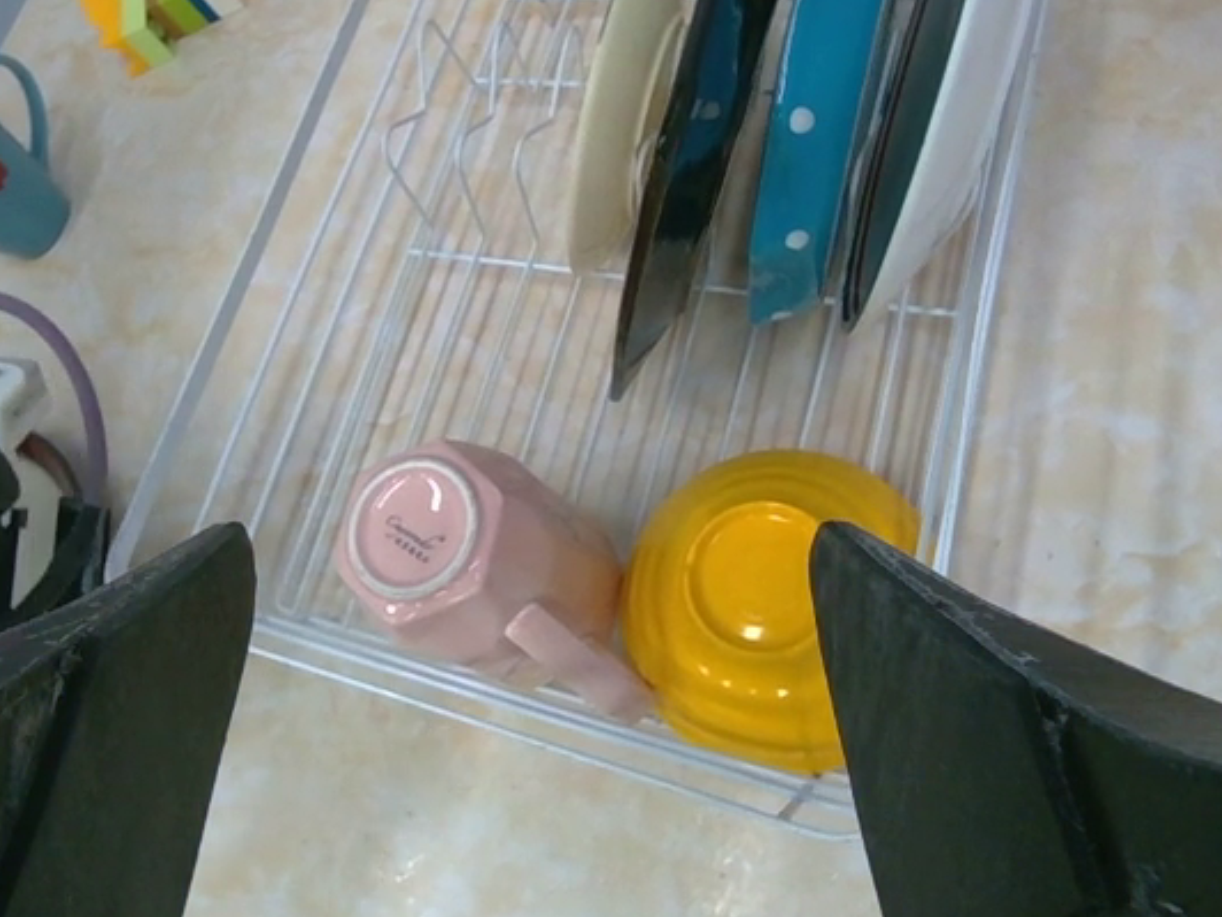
### If the pink mug were picked up and set down at the yellow bowl seen at x=756, y=594, which way would it have moved across the image: left or right? Answer in JSON.
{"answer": "right"}

### In the wrist camera's frame, what's the left/right, up/down and forward/back translation from the yellow bowl seen at x=756, y=594 to the teal dotted plate seen at x=825, y=76? (Unit: cm) Round it. Positive means right and up and forward. Answer in JSON.
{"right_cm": 1, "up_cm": 16, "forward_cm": -5}

### Which vertical direction in the frame gets the teal dotted plate seen at x=825, y=76 over to the pink mug? Answer in JSON.
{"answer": "down"}

### Is the measured width of the pink mug below 4cm? Answer in JSON.
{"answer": false}

